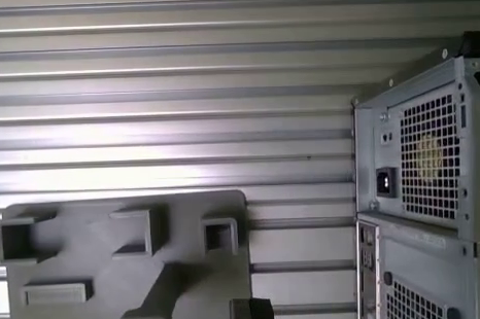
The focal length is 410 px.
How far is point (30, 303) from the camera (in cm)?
35.7
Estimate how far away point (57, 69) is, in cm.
36.3
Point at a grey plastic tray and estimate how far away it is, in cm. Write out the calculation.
Pixel: (111, 277)
Opposite edges: (11, 300), (249, 281)
Size in pixels = sqrt((249 - 11)**2 + (300 - 281)**2) = 239 px
Real size ~ 21.4 cm
Depth = focal length * real size / size in pixels = 410 * 21.4 / 239 = 36.7 cm
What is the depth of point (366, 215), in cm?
33.8
